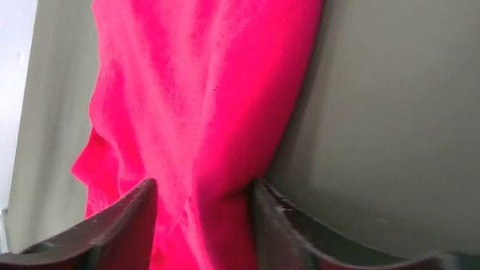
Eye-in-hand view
In the gripper's forward direction, the gap from the tips to the pink cloth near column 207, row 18 measures 7 cm.
